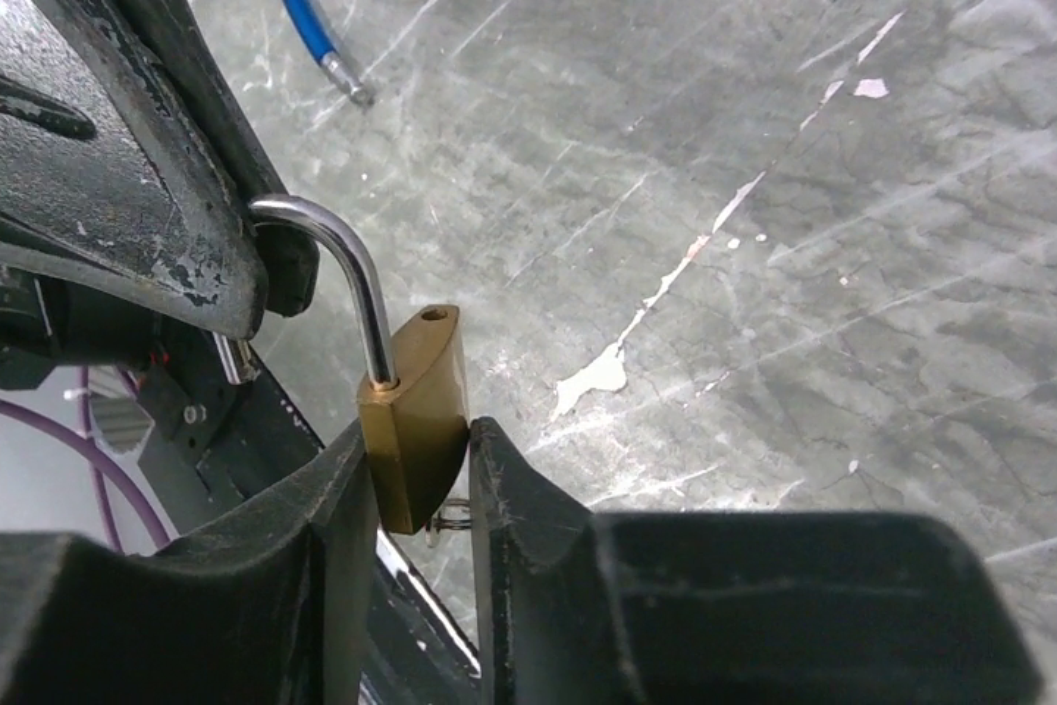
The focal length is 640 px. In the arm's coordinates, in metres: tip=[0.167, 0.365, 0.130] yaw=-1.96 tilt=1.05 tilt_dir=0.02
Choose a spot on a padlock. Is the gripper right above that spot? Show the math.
Padlock: at (413, 388)
Where the gripper would land: (613, 410)
Gap right in the image ≈ 0.019 m (measured parallel to the ground, though from here the point appears left of the landing spot)
Gap up in the image ≈ 0.009 m
Image right, in the arm's axes = (cos(yaw), sin(yaw)) = (cos(-1.96), sin(-1.96)) = (-0.379, -0.925)
Image up, in the arm's axes = (-sin(yaw), cos(yaw)) = (0.925, -0.379)
Move = gap right × image right + gap up × image up = 0.019 × (-0.379, -0.925) + 0.009 × (0.925, -0.379) = (0.001, -0.021) m
Goal = tip + move = (0.167, 0.365) + (0.001, -0.021) = (0.168, 0.344) m
Distance to move = √(0.001² + (-0.021)²) = 0.021 m
Lined up (within 0.02 m)? 0.021 ≥ 0.02, so no
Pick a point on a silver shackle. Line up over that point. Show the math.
Silver shackle: at (275, 209)
Where the gripper would land: (613, 410)
Gap right in the image ≈ 0.014 m (measured parallel to the ground, though from here the point appears left of the landing spot)
Gap up in the image ≈ 0.037 m
Image right, in the arm's axes = (cos(yaw), sin(yaw)) = (cos(-1.96), sin(-1.96)) = (-0.379, -0.925)
Image up, in the arm's axes = (-sin(yaw), cos(yaw)) = (0.925, -0.379)
Move = gap right × image right + gap up × image up = 0.014 × (-0.379, -0.925) + 0.037 × (0.925, -0.379) = (0.029, -0.027) m
Goal = tip + move = (0.167, 0.365) + (0.029, -0.027) = (0.196, 0.338) m
Distance to move = √(0.029² + (-0.027)²) = 0.040 m
Lined up to begin with (within 0.02 m)? 0.040 ≥ 0.02, so no
